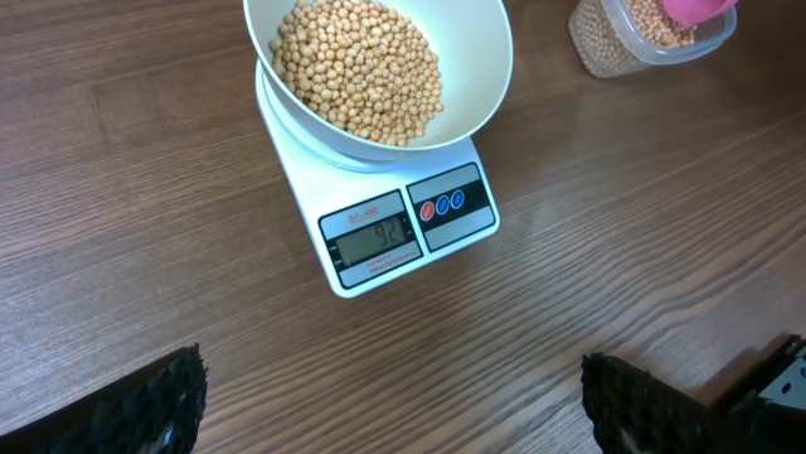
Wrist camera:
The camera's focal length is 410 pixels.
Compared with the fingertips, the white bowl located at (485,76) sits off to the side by 2 inches to the right.
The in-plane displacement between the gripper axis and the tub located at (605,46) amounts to 8 inches to the right and 2 inches up.
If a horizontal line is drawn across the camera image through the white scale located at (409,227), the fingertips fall below it.
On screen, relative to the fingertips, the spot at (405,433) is lower.
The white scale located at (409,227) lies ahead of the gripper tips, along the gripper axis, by 8 inches.
